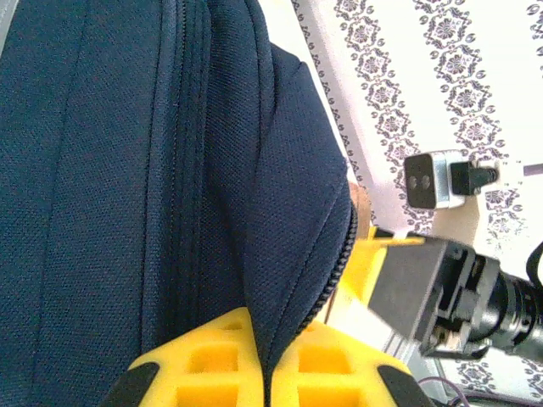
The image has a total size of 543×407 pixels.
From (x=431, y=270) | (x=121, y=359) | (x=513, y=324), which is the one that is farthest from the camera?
(x=513, y=324)

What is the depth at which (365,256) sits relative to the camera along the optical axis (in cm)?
18.4

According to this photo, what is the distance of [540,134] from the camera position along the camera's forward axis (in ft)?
1.691

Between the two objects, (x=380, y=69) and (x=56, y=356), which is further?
(x=380, y=69)

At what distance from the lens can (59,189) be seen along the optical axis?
0.097m

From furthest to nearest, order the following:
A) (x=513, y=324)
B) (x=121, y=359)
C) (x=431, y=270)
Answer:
(x=513, y=324)
(x=431, y=270)
(x=121, y=359)

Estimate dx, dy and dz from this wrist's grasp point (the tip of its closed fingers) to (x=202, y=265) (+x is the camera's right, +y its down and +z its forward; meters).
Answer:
(-0.019, -0.017, 0.002)

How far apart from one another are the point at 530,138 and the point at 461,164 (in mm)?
428

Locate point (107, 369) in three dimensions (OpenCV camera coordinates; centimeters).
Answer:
(-4.0, 4.1, 8.3)

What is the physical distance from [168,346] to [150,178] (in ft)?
0.142

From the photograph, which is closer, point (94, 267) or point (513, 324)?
point (94, 267)

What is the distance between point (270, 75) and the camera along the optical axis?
9.7 cm

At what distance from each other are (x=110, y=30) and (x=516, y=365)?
89.2 centimetres

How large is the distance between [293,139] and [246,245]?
0.029 metres

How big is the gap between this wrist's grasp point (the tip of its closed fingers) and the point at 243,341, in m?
0.023

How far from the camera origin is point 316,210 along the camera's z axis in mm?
72

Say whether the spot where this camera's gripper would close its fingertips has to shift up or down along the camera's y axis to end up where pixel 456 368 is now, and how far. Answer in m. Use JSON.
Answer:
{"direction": "down", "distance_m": 0.343}

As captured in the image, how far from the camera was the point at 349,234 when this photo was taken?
0.072m

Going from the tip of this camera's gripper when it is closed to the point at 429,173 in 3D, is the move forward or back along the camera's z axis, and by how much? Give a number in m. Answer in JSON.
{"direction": "forward", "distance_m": 0.139}

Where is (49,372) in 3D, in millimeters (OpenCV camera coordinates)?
(-57, 44, 86)

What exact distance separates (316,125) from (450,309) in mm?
160

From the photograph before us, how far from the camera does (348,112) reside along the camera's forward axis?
2.283 ft

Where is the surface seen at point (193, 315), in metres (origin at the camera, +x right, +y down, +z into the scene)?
(-0.020, 0.031, 0.093)

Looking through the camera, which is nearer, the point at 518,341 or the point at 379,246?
the point at 379,246

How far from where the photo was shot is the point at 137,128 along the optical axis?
3.71 inches

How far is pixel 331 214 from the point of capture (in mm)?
72

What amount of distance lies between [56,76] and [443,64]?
61.6 cm
